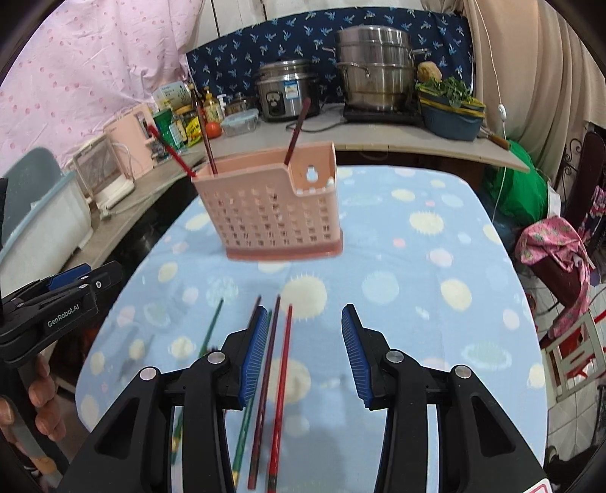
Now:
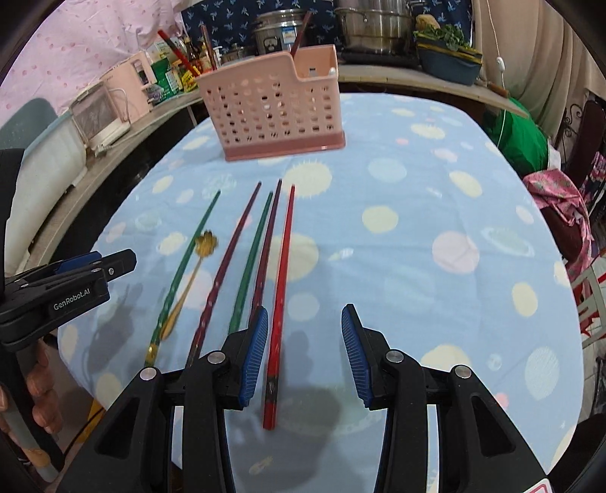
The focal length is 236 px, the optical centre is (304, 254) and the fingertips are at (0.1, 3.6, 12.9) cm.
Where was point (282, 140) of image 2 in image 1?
[280, 248]
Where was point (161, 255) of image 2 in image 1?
[173, 358]
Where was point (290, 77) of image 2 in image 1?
[287, 190]
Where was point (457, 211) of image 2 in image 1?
[441, 332]
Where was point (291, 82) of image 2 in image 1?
[288, 195]
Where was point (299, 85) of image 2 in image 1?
[295, 198]
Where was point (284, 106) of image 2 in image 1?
[281, 218]
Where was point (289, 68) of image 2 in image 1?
[286, 181]
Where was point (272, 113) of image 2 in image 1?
[270, 223]
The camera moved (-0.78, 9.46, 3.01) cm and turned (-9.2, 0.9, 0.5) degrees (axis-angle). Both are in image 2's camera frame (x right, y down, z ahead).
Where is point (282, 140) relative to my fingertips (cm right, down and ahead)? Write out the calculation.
Same point in image 1: (280, 248)
Lens distortion: too large to triangulate
Estimated depth ≈ 29.6 cm
Right of the camera ≈ -3.1 cm
Down from the camera ≈ -15.7 cm
Offset = (right, down, depth) − fingertips = (-3.1, -15.7, 29.6) − (0.1, 3.6, 12.9) = (-3.2, -19.3, 16.7) cm
If I closed now, would that point be between the fingertips? no
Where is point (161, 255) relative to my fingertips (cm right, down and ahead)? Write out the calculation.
Same point in image 1: (173, 358)
Lens distortion: too large to triangulate
Estimated depth ≈ 23.8 cm
Right of the camera ≈ -16.8 cm
Down from the camera ≈ 0.0 cm
Offset = (right, down, depth) − fingertips = (-16.8, 0.0, 23.8) − (0.1, 3.6, 12.9) = (-16.9, -3.6, 10.9) cm
If I closed now, would that point be between the fingertips? no
